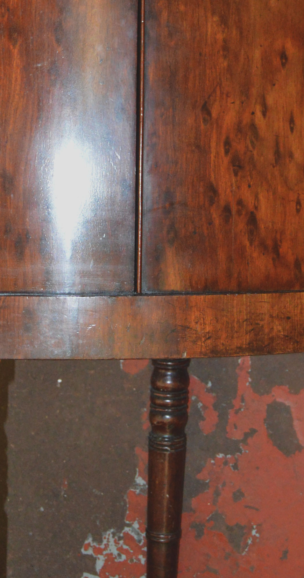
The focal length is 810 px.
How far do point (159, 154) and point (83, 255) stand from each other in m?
0.12

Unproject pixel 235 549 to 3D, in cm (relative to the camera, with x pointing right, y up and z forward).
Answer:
(14, -42, 137)

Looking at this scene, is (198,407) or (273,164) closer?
(273,164)

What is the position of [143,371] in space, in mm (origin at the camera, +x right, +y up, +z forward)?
(-13, -137, 1400)

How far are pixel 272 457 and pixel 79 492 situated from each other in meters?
0.33

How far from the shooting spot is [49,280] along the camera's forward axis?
77 centimetres

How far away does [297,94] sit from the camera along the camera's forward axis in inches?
30.8

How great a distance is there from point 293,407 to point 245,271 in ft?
1.97

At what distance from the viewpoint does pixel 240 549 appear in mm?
1371

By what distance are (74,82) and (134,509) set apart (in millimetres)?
864

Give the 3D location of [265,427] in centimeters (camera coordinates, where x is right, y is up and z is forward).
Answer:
(19, -22, 134)

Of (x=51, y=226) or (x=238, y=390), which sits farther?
(x=238, y=390)

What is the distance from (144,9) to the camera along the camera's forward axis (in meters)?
0.75

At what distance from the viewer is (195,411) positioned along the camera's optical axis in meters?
1.37

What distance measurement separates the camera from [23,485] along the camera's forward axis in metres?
1.45

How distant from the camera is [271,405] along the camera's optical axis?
134cm

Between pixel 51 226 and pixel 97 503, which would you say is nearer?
pixel 51 226

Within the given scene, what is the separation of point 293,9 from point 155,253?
0.28 meters

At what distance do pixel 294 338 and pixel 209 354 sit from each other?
0.30 feet

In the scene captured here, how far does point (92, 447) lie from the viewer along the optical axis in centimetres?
142

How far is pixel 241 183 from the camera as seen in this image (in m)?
0.77
